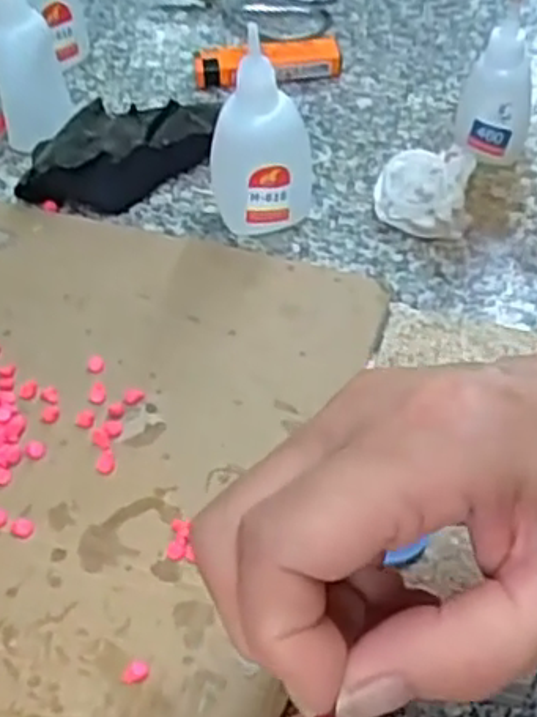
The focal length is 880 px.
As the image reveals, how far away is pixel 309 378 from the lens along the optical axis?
0.353 meters

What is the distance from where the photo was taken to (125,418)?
33.8 cm

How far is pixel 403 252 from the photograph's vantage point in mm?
409

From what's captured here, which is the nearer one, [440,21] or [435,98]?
[435,98]

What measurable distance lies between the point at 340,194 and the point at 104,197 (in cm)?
11.3

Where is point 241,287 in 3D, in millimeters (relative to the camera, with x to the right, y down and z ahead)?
(-12, -30, 387)

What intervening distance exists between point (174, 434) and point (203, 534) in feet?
0.480

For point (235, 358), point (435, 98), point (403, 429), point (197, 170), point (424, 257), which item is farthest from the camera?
point (435, 98)

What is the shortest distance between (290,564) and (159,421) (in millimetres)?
178

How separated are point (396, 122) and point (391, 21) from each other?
104 millimetres

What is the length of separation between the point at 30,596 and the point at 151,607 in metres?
0.041

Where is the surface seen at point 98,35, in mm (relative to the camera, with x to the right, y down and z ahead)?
(-100, -188, 542)

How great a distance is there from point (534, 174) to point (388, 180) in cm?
8.5

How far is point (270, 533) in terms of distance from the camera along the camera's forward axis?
0.558 ft

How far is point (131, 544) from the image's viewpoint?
30.4 centimetres

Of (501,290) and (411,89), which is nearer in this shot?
(501,290)

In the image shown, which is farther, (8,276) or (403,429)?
(8,276)

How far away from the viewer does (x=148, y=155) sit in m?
0.433

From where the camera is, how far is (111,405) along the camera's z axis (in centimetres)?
34.1

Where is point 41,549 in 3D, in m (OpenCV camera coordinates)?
(-0.079, 0.066, 0.302)

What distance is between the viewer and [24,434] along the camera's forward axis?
0.333 m

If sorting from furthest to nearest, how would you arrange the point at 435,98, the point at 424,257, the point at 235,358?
the point at 435,98 → the point at 424,257 → the point at 235,358

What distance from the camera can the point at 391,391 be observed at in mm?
180
